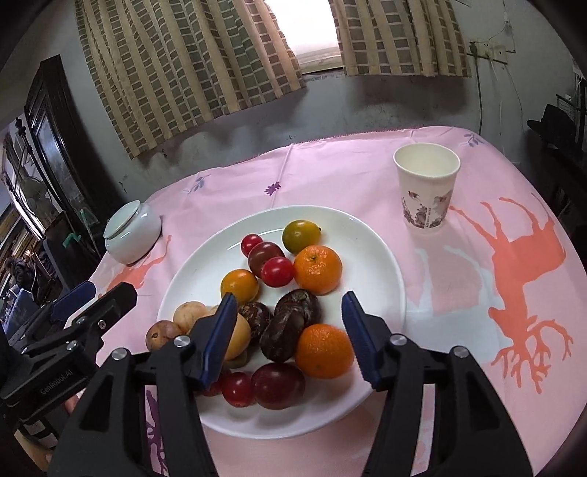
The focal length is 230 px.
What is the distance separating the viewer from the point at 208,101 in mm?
691

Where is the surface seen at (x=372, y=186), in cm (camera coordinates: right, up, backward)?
(11.4, 7.4, -29.6)

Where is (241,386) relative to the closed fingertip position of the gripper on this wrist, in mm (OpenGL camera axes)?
(-39, -75, -14)

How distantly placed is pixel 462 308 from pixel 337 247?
0.145 m

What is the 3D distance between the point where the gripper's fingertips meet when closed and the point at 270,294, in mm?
107

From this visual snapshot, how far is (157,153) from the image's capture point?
3.191ft

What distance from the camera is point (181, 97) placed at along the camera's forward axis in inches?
29.23

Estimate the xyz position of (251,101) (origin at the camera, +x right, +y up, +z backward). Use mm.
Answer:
(-139, 493, -692)

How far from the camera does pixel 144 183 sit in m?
1.109

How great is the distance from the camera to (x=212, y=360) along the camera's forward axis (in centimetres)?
7.3

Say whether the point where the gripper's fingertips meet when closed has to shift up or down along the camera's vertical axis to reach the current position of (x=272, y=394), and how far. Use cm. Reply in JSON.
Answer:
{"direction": "down", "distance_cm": 7.2}

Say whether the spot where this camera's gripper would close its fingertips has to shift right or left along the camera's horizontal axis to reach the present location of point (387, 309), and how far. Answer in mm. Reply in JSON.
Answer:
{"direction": "right", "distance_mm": 78}

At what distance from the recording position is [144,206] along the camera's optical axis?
1.267ft

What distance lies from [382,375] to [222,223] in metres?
0.330

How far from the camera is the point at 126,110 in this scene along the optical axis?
29.62 inches

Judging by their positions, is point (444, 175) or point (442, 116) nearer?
point (444, 175)

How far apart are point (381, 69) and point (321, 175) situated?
53.8cm

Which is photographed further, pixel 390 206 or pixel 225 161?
pixel 225 161

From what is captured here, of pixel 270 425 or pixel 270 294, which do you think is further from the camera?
pixel 270 294

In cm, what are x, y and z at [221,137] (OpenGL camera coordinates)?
(-30.9, 45.5, -89.4)

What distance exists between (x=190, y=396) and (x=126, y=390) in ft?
0.075

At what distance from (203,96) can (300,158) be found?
56.5 cm

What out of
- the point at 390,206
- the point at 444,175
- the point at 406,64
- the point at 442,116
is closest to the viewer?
the point at 444,175

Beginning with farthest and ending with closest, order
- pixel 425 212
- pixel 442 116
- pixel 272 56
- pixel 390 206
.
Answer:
pixel 442 116, pixel 272 56, pixel 390 206, pixel 425 212

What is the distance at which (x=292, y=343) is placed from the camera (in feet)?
0.465

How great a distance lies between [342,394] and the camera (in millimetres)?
133

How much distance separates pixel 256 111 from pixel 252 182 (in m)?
0.571
